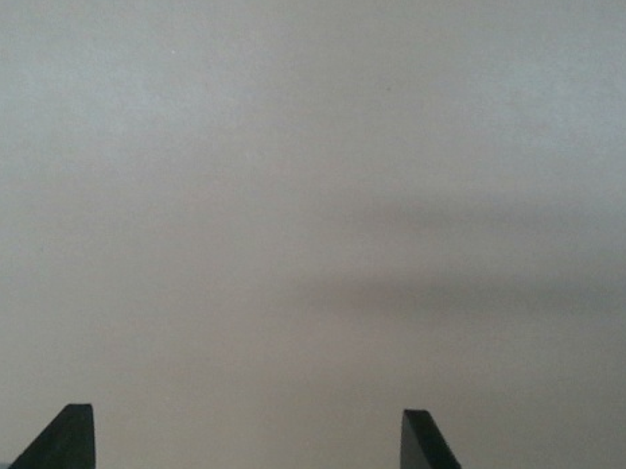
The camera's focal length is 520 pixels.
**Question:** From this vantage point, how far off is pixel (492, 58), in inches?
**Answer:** 23.0

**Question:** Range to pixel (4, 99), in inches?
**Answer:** 22.1

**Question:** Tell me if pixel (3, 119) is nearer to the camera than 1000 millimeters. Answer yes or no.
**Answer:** yes

